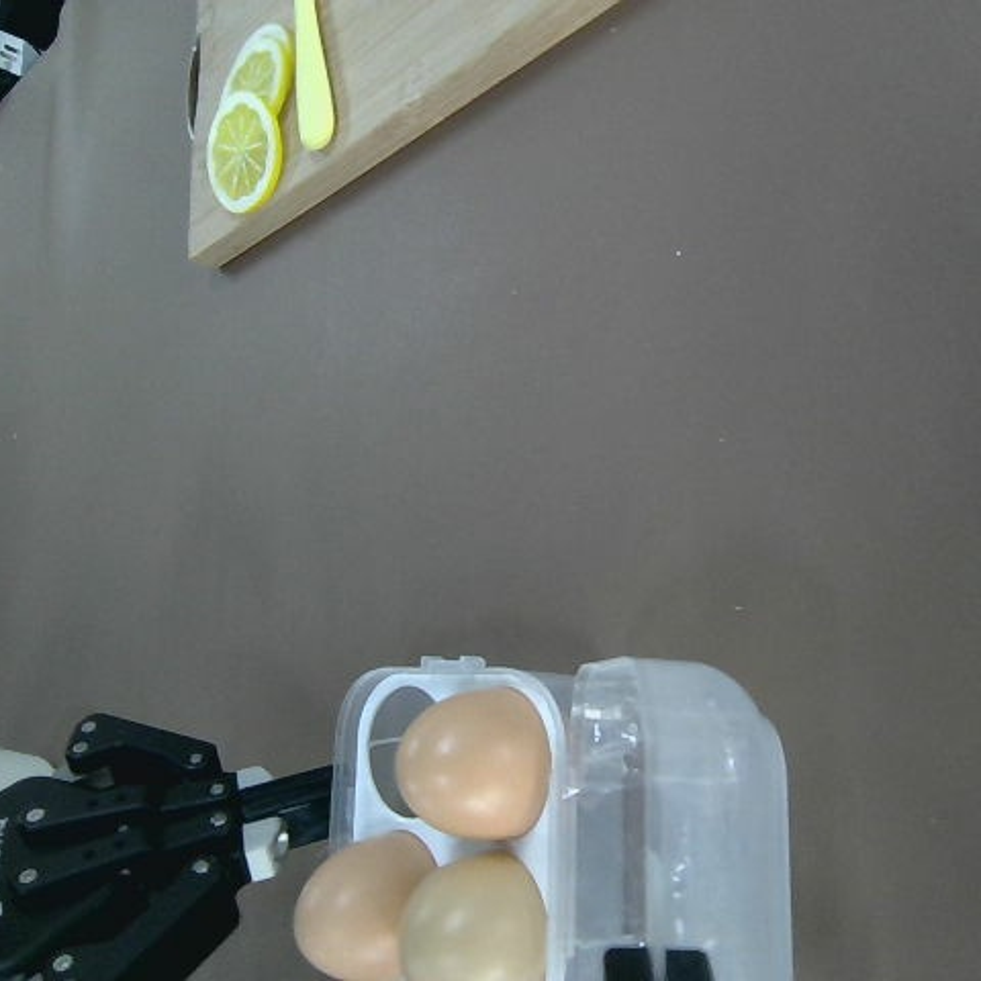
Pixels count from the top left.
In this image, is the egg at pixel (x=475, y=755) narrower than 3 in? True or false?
true
